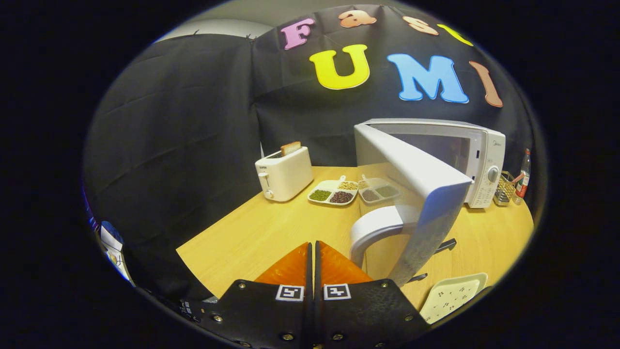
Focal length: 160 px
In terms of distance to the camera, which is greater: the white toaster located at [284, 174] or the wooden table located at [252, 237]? The white toaster is deeper.
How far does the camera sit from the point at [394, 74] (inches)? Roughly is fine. Depth: 19 in.
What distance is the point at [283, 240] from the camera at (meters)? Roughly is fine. 0.35 m, roughly.
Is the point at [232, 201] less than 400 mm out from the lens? No.
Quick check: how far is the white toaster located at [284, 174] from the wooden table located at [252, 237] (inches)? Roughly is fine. My estimate is 9 in.
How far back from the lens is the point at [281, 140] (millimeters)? About 879 mm from the camera.
